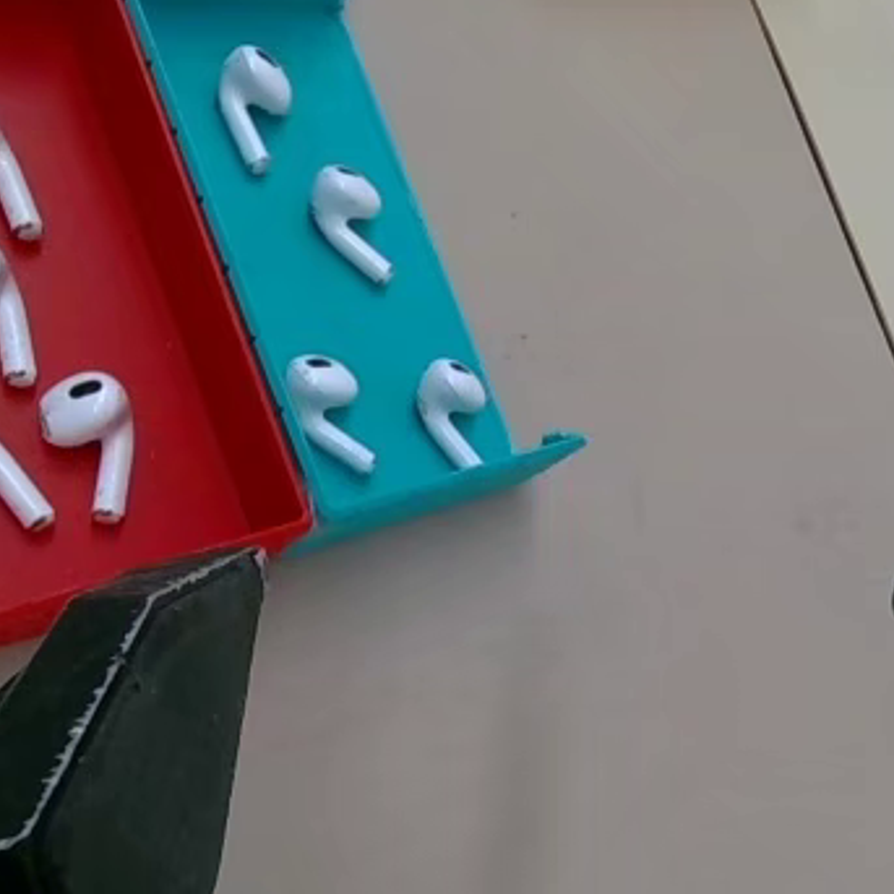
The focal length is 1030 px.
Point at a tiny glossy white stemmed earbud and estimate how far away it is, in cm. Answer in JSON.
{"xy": [82, 410], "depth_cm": 20.6}
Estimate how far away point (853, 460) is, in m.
0.342
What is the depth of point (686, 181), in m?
0.343
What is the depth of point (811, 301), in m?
0.358
